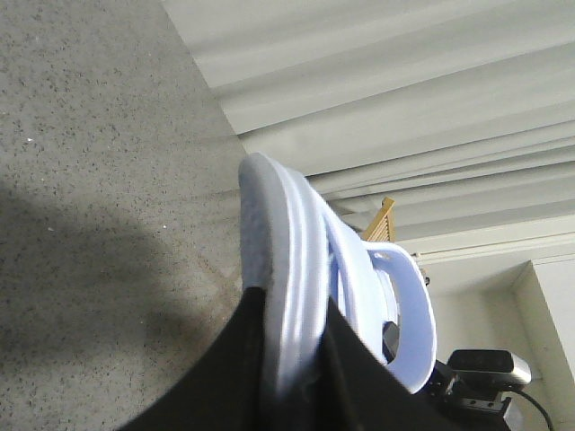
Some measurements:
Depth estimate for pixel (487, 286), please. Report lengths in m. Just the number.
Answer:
1.677
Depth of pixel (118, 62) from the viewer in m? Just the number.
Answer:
0.436
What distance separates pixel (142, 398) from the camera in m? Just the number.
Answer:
0.387
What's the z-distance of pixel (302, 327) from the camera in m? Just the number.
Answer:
0.096
